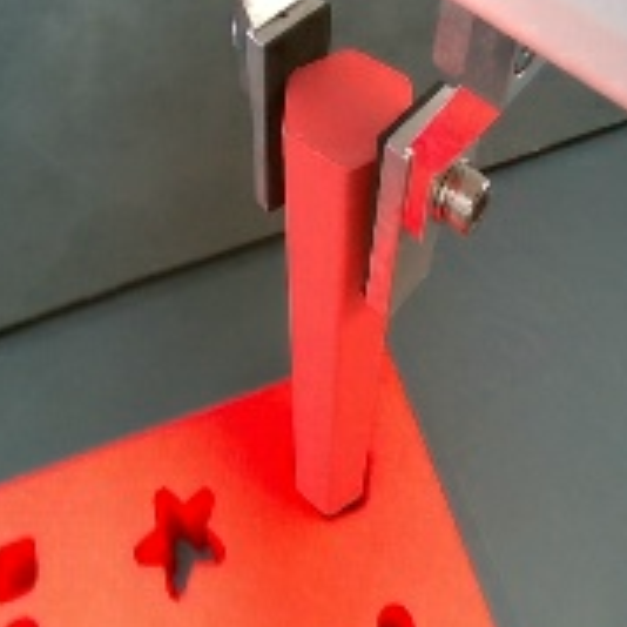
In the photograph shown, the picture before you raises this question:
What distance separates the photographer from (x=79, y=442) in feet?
0.993

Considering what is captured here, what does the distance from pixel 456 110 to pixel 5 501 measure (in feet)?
0.730

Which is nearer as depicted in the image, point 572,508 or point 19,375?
point 572,508

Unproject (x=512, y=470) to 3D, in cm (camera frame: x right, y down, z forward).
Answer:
(11.0, 6.5, 30.6)

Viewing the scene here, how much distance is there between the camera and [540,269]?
0.372 meters

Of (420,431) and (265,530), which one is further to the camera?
(420,431)

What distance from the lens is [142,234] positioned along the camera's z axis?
346 millimetres

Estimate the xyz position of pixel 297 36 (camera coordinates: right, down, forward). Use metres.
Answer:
(-0.004, -0.050, 0.135)

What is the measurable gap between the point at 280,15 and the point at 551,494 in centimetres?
25.1

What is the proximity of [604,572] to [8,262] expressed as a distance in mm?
356

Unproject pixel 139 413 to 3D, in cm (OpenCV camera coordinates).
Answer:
(-9.9, 4.3, 31.2)

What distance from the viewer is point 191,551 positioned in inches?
10.37

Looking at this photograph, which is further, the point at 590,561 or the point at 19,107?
the point at 19,107

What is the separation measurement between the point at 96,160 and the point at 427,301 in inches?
8.45

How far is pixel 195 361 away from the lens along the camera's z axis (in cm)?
32.9

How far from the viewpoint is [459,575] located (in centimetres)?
22.9

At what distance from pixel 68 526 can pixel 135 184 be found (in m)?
0.168

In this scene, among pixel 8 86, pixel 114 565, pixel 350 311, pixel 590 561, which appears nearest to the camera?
pixel 350 311

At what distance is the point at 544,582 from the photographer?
278 mm

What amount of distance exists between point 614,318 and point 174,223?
28.6cm

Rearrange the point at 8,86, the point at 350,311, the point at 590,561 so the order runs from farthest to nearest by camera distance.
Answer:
the point at 8,86 > the point at 590,561 > the point at 350,311

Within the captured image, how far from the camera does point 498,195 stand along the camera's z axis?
0.401 metres

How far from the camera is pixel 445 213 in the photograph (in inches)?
4.58
